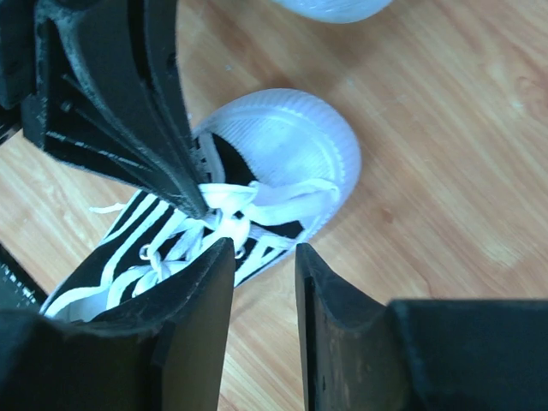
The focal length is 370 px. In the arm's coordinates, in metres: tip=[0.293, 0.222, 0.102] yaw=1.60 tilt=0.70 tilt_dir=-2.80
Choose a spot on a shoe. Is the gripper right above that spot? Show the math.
Shoe: pixel (277, 149)
Going straight down, the gripper lands at: (282, 226)
Offset right in the image: about -0.007 m
Offset up in the image: about 0.036 m
Image right, in the arm's axes = (cos(yaw), sin(yaw)) = (cos(1.60), sin(1.60)) = (-0.029, 1.000)
Image up, in the arm's axes = (-sin(yaw), cos(yaw)) = (-1.000, -0.029)
Move = offset right * image right + offset up * image up = -0.007 * (-0.029, 1.000) + 0.036 * (-1.000, -0.029) = (-0.036, -0.008) m
Target = tip + move = (0.293, 0.222) + (-0.036, -0.008) = (0.257, 0.214) m
Length of the move = sqrt((-0.036)^2 + (-0.008)^2) = 0.037 m
Lined up (within 0.02 m)? 0.037 >= 0.02, so no
